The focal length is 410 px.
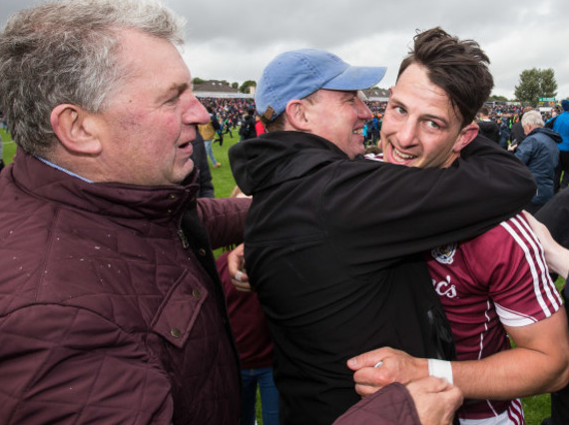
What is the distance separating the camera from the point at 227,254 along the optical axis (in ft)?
8.52

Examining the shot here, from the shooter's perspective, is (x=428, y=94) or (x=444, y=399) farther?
(x=428, y=94)

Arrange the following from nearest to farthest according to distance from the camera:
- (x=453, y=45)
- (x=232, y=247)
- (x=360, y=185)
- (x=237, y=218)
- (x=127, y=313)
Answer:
(x=127, y=313)
(x=360, y=185)
(x=453, y=45)
(x=237, y=218)
(x=232, y=247)

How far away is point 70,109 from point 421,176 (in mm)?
1208

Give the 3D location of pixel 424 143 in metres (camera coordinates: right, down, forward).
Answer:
(0.70, -0.35, 2.03)

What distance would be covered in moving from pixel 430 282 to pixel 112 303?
120 cm

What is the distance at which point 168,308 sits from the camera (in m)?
1.30

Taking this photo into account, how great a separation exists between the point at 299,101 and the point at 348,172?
73 centimetres

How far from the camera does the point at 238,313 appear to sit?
269 centimetres

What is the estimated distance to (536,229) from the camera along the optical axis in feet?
5.96

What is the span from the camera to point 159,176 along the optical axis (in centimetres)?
156

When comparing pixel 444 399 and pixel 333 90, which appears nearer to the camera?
pixel 444 399

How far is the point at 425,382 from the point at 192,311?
821mm

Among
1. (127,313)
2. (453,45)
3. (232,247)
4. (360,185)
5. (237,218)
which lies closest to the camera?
(127,313)

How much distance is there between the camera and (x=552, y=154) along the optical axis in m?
7.46

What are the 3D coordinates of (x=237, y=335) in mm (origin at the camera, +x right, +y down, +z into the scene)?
(-314, 819, 2706)

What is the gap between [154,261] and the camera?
1.40 m

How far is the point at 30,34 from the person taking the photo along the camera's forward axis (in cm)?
133

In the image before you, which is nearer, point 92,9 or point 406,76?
point 92,9

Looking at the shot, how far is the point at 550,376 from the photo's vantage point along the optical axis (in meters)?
1.53

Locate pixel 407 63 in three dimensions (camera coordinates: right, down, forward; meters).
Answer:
(0.65, -0.78, 2.14)

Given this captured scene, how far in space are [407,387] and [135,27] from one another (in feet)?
5.11

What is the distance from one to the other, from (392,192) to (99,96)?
104cm
